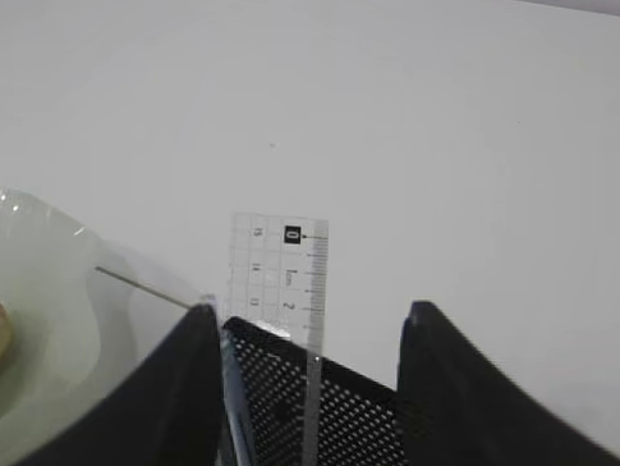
deeper of the spot at pixel (x=141, y=160) and the spot at pixel (x=421, y=437) ... spot at pixel (x=141, y=160)
estimated depth of the spot at pixel (x=307, y=409) (millimeters) ... 179
nearer of the spot at pixel (x=160, y=49) and the spot at pixel (x=46, y=215) ... spot at pixel (x=46, y=215)
camera range to the spot at pixel (x=200, y=42) (millimeters) ... 636
the spot at pixel (x=421, y=437) distance from the spot at pixel (x=122, y=396) (millimeters) ... 49
measured depth of the spot at pixel (x=122, y=396) (millimeters) ... 87
